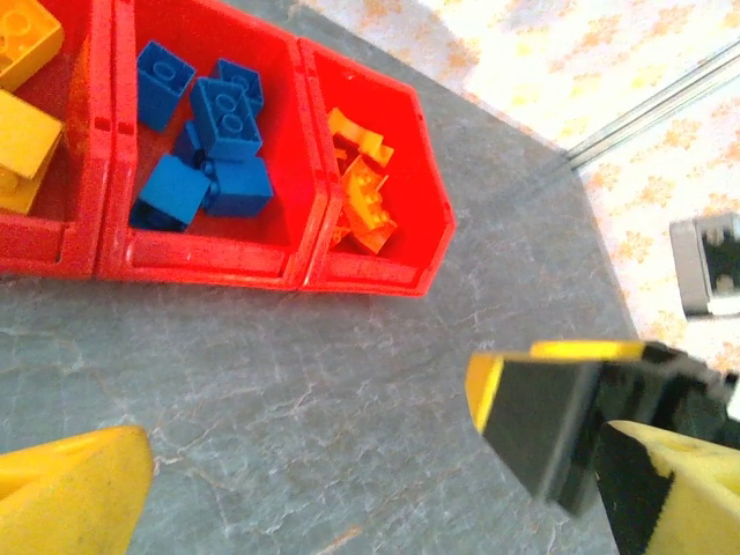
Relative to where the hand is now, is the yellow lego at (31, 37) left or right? left
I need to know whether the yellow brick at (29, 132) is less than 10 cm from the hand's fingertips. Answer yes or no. no
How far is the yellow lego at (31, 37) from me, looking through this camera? about 25.3 cm
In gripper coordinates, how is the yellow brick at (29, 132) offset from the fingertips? 16.5 cm left, 4.1 cm up, 15.5 cm forward
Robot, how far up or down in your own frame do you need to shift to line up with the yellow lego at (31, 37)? 8.3 cm up
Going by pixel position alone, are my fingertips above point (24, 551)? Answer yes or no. yes
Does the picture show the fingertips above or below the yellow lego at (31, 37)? below
